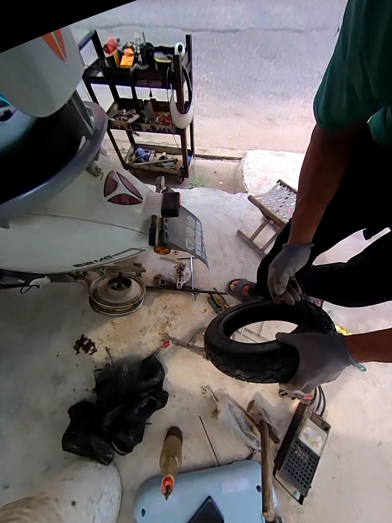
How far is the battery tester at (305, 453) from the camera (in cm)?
67.5
